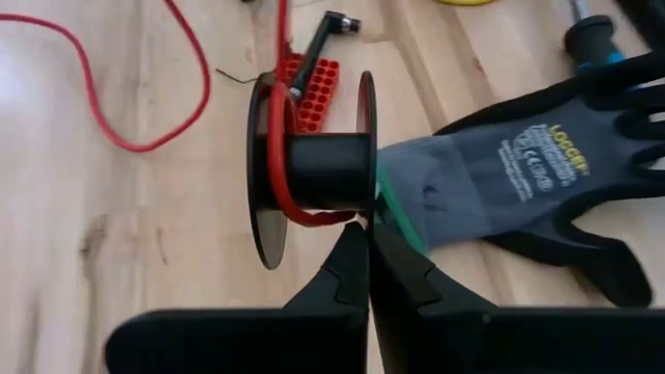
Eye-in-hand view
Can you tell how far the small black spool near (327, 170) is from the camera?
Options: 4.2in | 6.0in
4.2in

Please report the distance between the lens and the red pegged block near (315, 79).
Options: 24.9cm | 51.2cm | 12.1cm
24.9cm

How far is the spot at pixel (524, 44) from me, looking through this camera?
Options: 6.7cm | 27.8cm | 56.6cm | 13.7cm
27.8cm

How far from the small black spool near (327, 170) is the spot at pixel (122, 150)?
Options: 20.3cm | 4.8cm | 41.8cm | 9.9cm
20.3cm

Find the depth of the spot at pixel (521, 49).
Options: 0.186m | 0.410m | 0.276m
0.276m

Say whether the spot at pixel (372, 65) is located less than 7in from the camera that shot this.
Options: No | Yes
No

